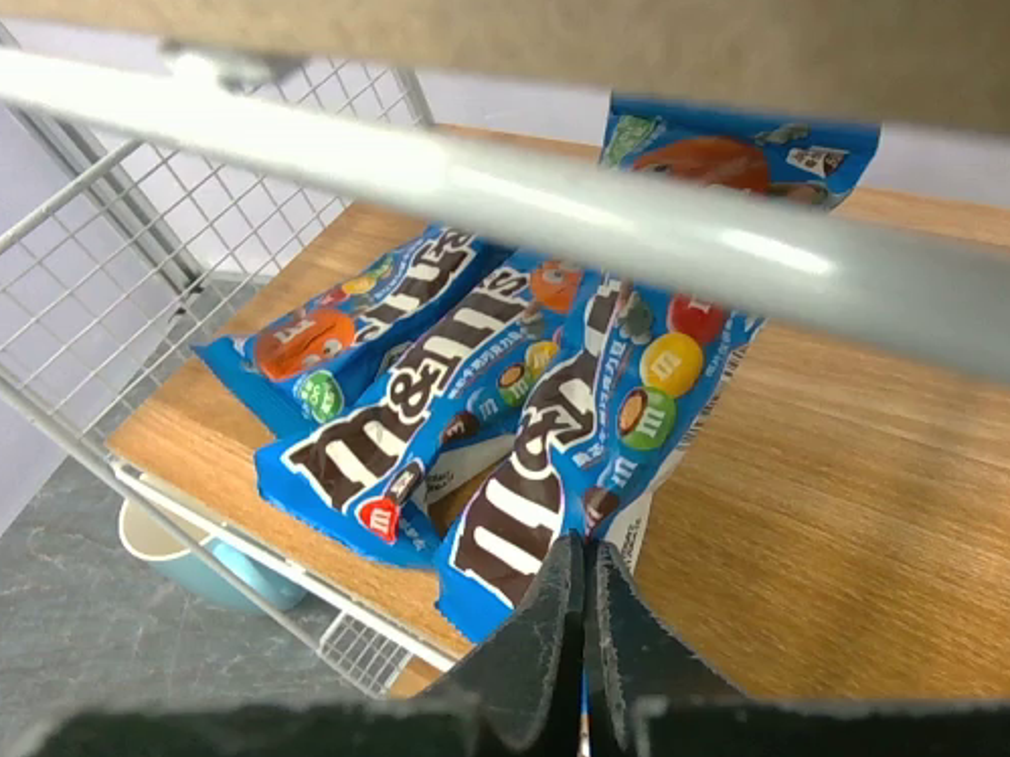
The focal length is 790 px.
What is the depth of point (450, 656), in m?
0.20
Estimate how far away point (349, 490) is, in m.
0.20
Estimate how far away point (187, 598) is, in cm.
54.1
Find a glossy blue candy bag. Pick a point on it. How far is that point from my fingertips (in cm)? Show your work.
Where the fingertips would meet: at (587, 560), depth ~ 14.9 cm
Glossy blue candy bag: at (351, 478), depth ~ 19.7 cm
Ahead = object depth - fingertip depth = 19.7 - 14.9 = 4.8 cm
Right of the fingertips ~ -6.0 cm
Down from the fingertips ~ -1.3 cm
Straight-line distance = sqrt(ahead**2 + right**2 + down**2) = sqrt(4.8**2 + (-6.0)**2 + (-1.3)**2) = 7.8 cm
